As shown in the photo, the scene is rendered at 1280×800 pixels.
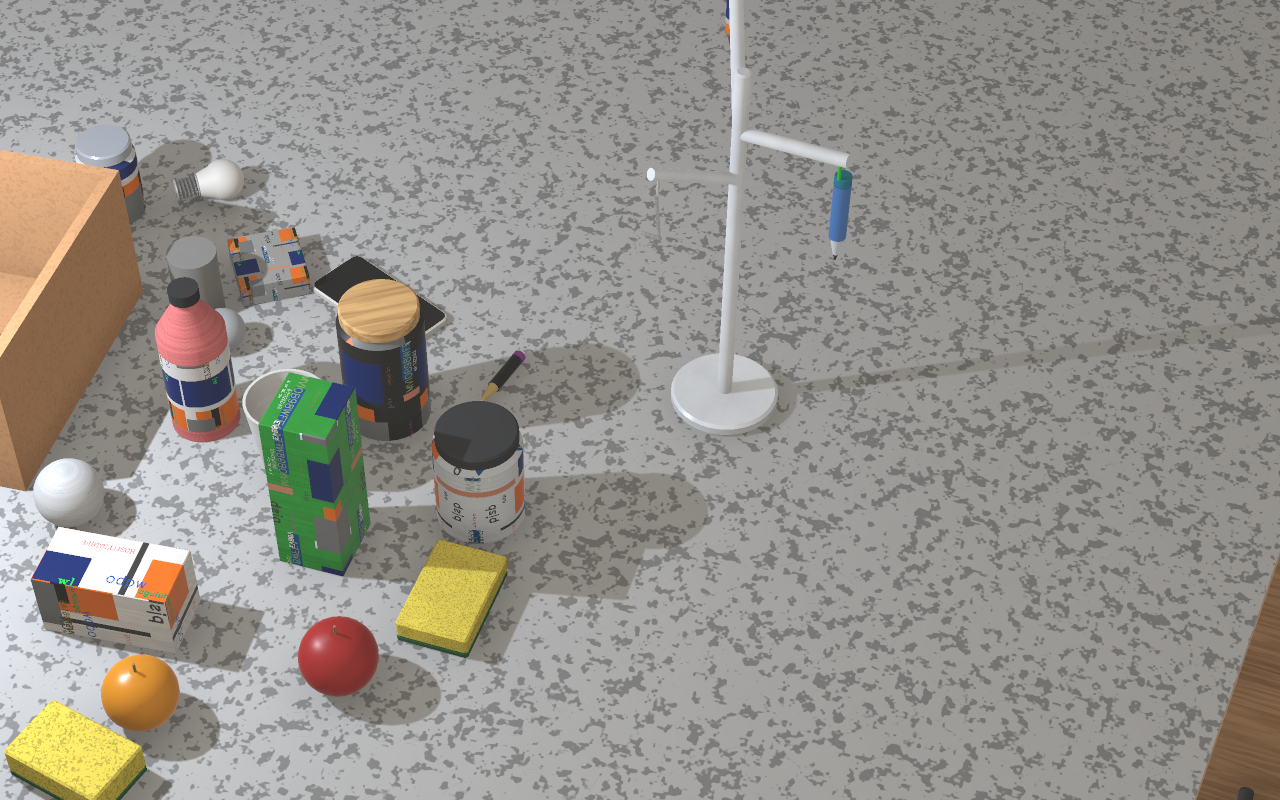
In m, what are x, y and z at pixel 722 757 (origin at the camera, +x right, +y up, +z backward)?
(0.074, -0.320, -1.968)

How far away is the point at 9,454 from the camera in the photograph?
214.2 cm

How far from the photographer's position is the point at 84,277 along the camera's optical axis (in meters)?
2.225

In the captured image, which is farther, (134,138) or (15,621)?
(134,138)

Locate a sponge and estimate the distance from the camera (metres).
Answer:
[452,598], 2.058 metres

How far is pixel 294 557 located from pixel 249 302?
37.3cm

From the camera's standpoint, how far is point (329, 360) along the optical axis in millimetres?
2313

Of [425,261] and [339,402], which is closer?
[339,402]

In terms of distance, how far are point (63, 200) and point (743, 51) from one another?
29.39 inches

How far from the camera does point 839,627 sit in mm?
2073

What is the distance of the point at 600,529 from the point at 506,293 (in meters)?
0.354

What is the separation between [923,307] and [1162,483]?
1.097 ft

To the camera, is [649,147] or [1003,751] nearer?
[1003,751]

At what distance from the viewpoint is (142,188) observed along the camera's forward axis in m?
2.454

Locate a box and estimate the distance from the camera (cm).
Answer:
(315, 473), 200.8 cm

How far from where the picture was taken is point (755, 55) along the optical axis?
269.3cm

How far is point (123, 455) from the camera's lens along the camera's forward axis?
7.264 ft

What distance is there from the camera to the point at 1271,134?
2600 millimetres

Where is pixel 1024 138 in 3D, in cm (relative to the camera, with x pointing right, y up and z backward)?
(45.2, 30.8, -258.8)
